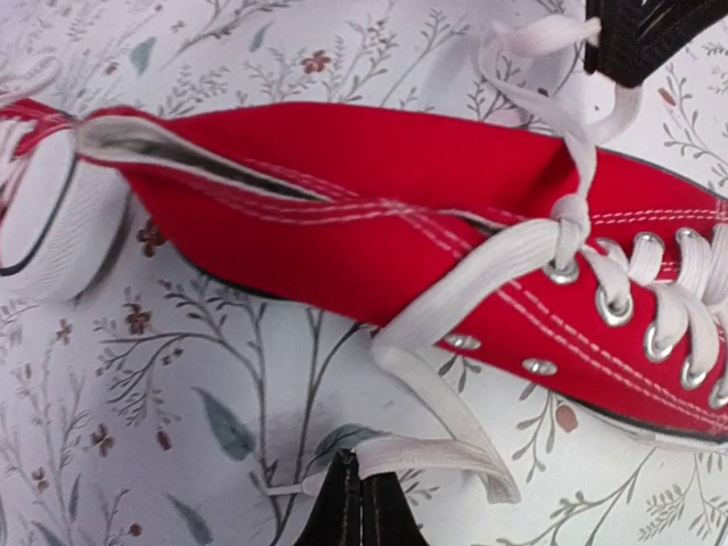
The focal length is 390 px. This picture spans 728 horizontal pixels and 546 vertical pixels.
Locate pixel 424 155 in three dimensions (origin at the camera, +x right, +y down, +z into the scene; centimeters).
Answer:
(1.7, -3.0, 9.9)

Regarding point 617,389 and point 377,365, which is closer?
point 617,389

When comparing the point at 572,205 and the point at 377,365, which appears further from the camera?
the point at 377,365

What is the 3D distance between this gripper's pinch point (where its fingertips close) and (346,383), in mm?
34

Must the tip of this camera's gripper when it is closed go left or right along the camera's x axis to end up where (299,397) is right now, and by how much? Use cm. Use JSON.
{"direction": "left", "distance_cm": 2.1}

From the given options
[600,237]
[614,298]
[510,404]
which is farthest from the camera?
[510,404]

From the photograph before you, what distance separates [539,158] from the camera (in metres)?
0.099

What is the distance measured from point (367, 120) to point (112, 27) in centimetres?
23.4

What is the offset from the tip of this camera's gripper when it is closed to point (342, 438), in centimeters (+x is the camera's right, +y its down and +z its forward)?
(-0.6, 0.5, 2.7)

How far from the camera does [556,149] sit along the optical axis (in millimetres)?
99

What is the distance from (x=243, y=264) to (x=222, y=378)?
63 mm

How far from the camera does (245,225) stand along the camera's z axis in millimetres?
77

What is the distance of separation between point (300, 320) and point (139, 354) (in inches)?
2.81

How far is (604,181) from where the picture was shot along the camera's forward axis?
0.313 ft

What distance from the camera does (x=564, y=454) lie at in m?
0.109

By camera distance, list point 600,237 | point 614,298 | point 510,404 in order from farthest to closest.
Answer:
1. point 510,404
2. point 600,237
3. point 614,298

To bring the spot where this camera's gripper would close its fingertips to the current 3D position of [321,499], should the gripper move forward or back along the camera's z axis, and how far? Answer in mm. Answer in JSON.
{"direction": "back", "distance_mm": 25}

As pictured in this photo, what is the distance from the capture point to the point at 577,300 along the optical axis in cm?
6.8

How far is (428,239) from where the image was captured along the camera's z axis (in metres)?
0.070

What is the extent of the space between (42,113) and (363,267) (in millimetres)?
176

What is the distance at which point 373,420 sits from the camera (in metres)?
0.121

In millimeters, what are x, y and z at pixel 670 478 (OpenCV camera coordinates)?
(117, 80, 99)

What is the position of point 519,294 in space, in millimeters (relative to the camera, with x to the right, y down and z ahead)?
(30, 5, 69)

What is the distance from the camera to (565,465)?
0.108 m

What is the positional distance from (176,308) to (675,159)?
0.217 metres

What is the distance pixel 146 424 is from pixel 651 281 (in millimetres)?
176

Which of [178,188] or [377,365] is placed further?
[377,365]
